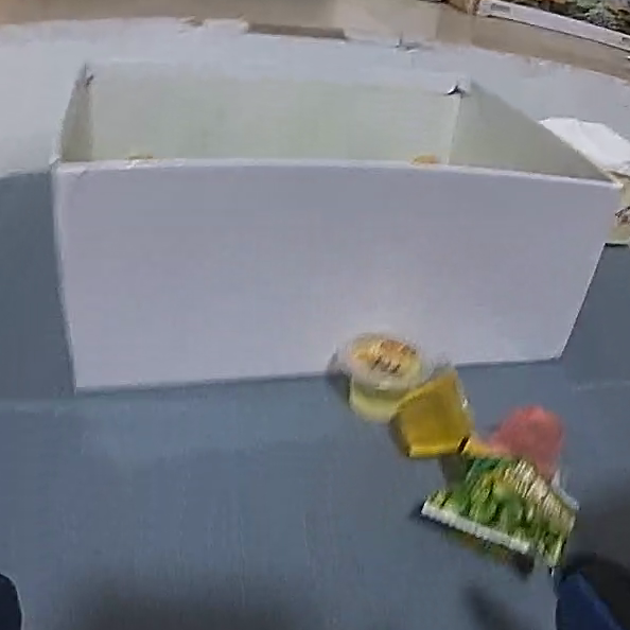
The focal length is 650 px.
In comparison with the white box seen at (238,225), is the green packet seen at (503,503) positioned left or right in the photo? Right
Where is the green packet seen at (503,503) vertically in the frame compared to the white box seen at (238,225), up or down? Down
Does the green packet seen at (503,503) measure more than 4 in in width? True or false? False
